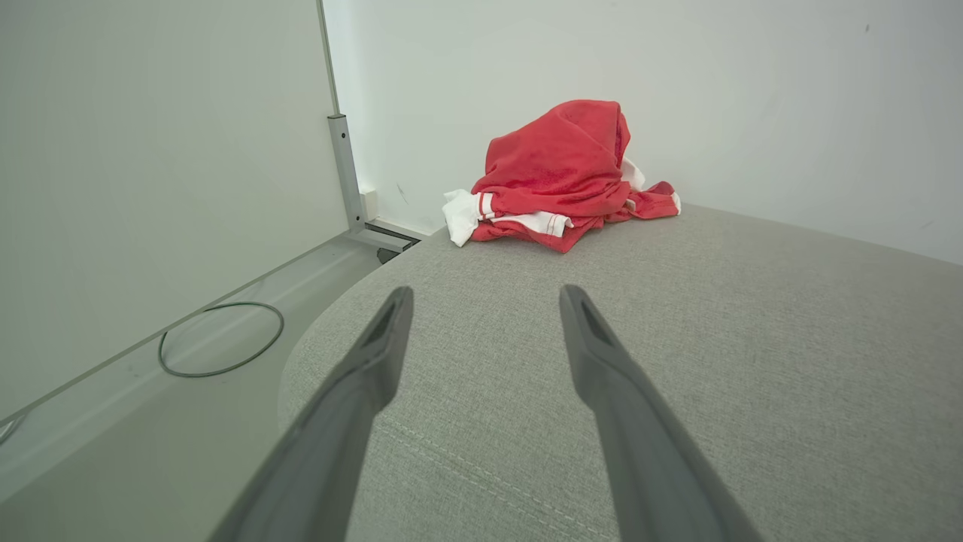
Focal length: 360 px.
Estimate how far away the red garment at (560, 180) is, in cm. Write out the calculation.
Actual size ≈ 13.4 cm
Endpoints: (539, 117), (580, 237)
Size in the image = sqrt((580 - 539)^2 + (237 - 117)^2) = 127 px
Distance from the camera = focal length * actual size / size in the image = 360 * 13.4 / 127 = 38.0 cm
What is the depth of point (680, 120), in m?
0.621
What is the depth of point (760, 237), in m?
0.399
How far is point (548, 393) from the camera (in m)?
0.248
